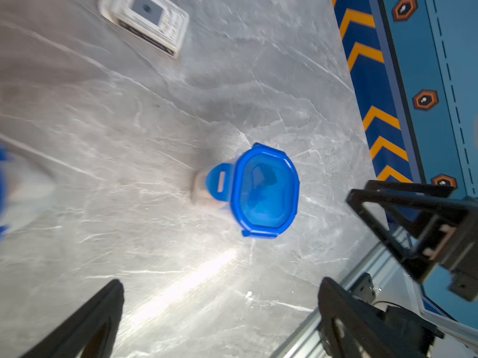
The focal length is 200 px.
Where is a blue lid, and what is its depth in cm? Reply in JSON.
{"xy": [265, 179], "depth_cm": 21.2}
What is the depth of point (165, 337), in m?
0.287
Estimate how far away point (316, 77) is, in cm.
45.7
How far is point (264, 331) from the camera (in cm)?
36.0
